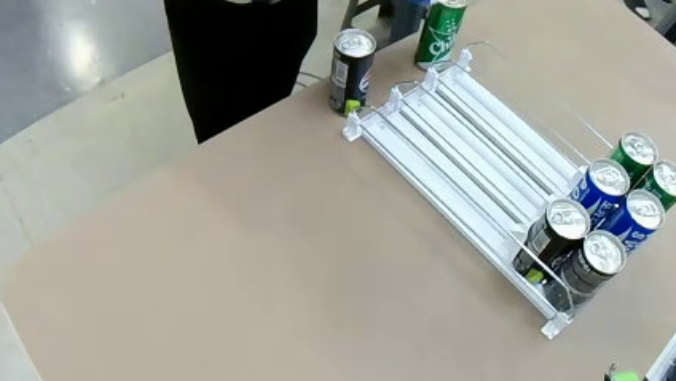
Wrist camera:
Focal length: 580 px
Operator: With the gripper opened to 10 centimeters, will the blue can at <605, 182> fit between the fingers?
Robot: Yes
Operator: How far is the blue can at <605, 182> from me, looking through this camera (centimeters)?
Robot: 62.2 centimeters
